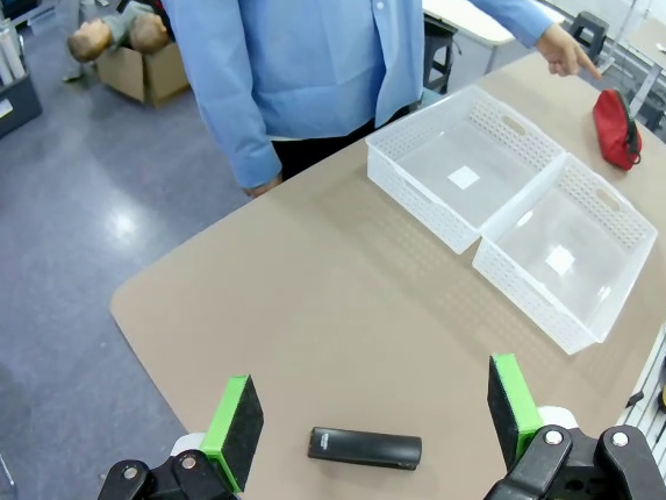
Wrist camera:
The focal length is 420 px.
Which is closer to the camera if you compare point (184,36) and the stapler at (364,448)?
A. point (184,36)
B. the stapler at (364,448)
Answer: B
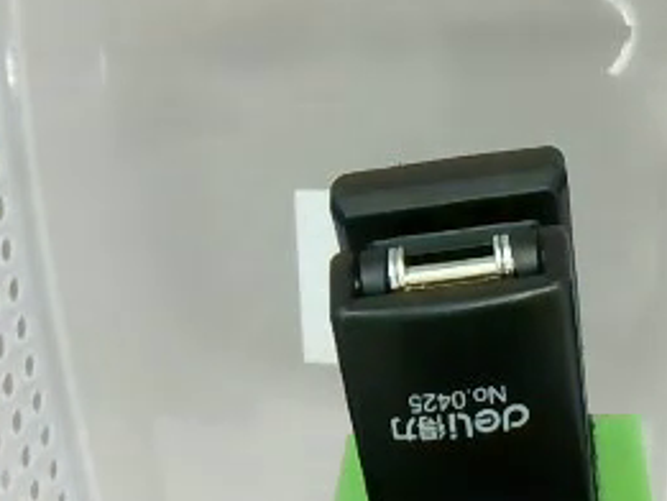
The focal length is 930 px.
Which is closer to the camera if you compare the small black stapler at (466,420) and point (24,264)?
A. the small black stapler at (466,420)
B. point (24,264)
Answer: A
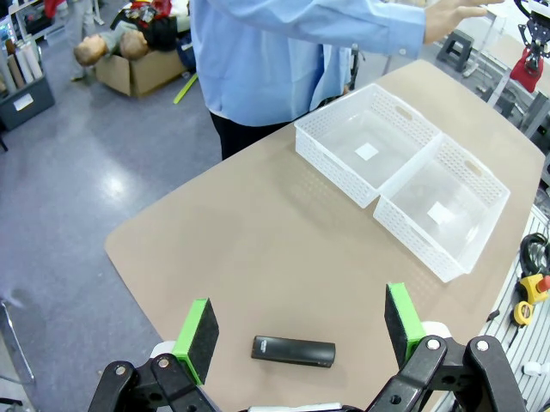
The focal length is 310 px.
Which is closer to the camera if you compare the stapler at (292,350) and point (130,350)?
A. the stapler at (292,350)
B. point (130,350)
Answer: A
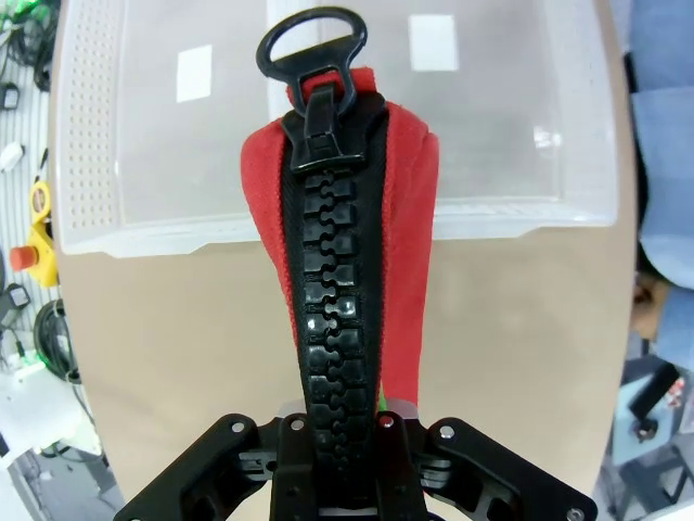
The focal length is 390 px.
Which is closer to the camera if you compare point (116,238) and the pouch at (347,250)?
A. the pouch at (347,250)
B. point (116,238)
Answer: A
